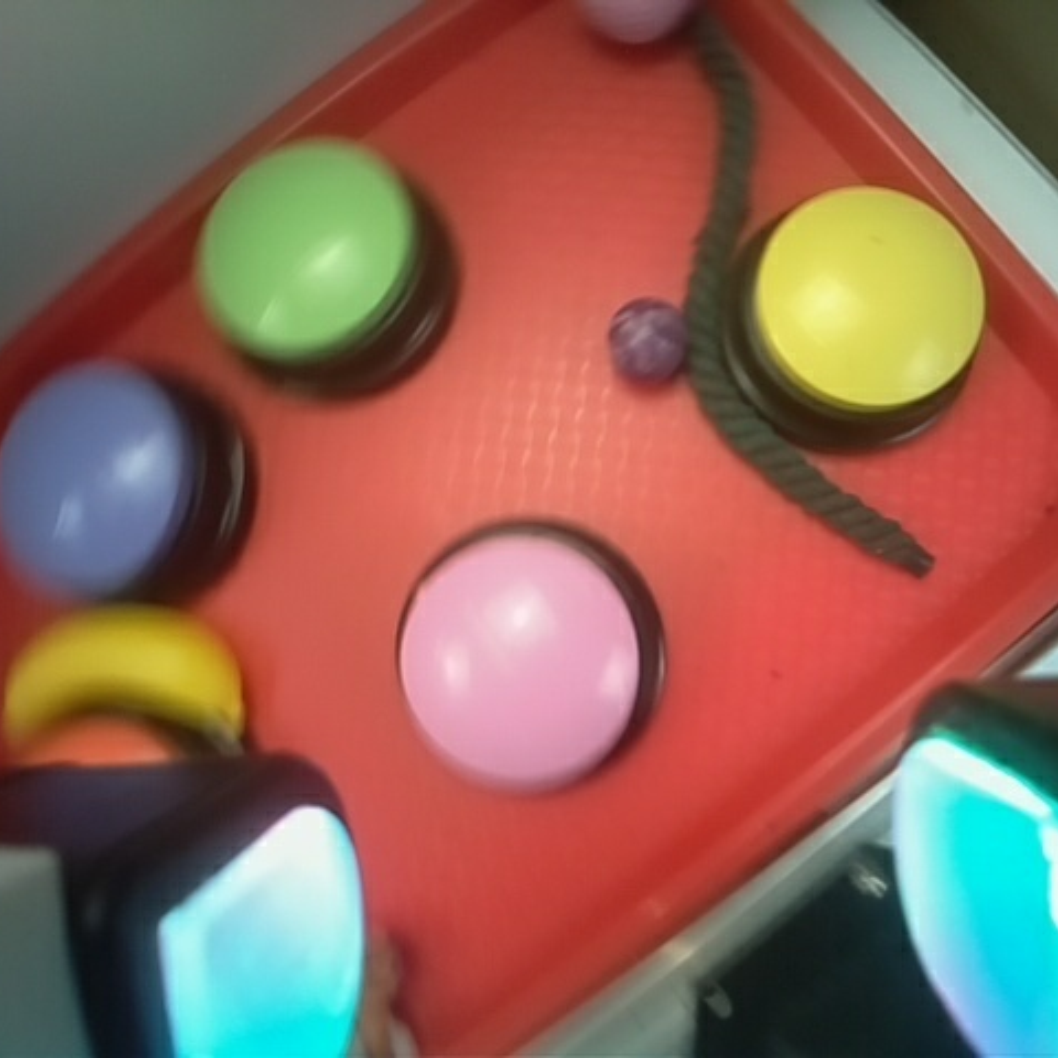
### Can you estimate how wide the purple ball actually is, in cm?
approx. 2.5 centimetres

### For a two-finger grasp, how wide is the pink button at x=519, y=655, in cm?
approx. 7.2 centimetres

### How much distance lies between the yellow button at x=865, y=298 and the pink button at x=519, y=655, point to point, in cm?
approx. 14.8 centimetres

